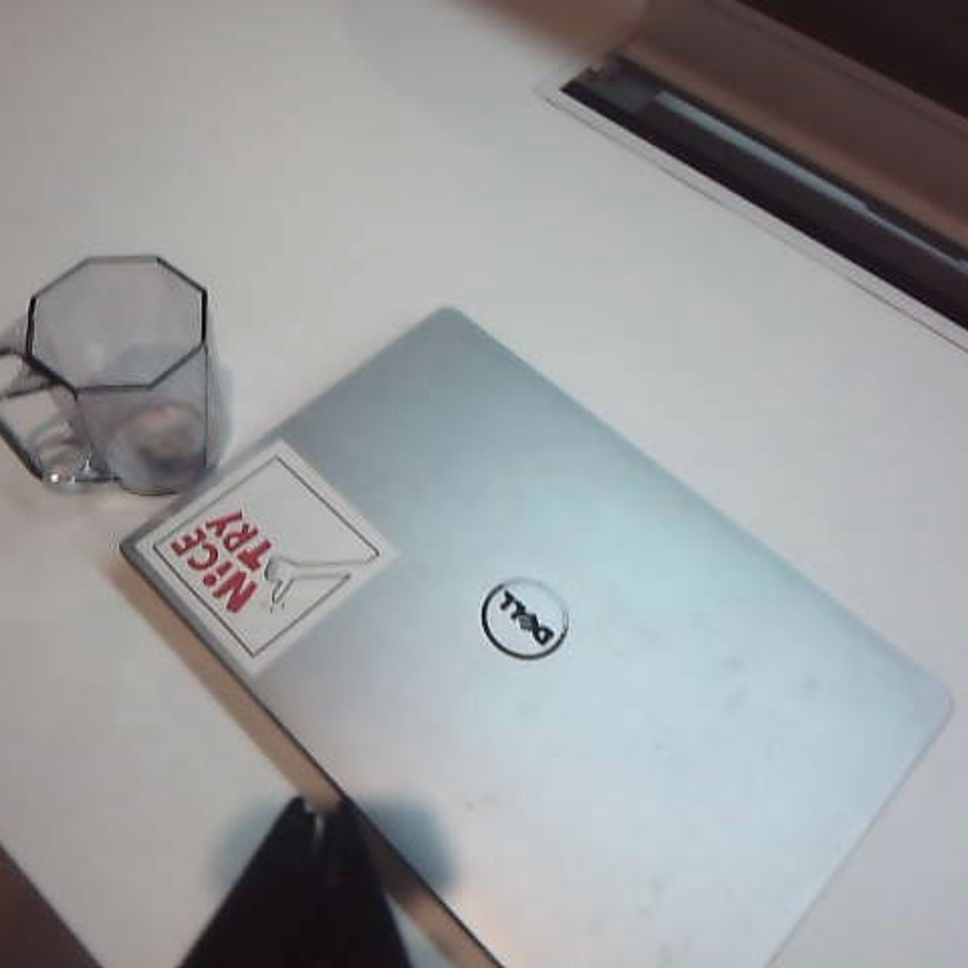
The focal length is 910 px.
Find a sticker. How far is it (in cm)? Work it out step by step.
Position in the image: (269, 549)
Endpoints: (190, 613), (337, 494)
Size in the image = sqrt((337 - 190)**2 + (613 - 494)**2) = 189 px
True size ~ 9.0 cm
Depth = focal length * true size / size in the image = 910 * 9.0 / 189 = 43.3 cm
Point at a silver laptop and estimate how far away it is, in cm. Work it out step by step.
Position in the image: (610, 724)
Endpoints: (249, 454), (813, 895)
Size in the image = sqrt((813 - 249)**2 + (895 - 454)**2) = 716 px
True size ~ 31.6 cm
Depth = focal length * true size / size in the image = 910 * 31.6 / 716 = 40.2 cm
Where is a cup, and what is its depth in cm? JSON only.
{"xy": [95, 388], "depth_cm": 38.4}
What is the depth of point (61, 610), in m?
0.44
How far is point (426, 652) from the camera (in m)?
0.41
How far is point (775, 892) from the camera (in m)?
0.37
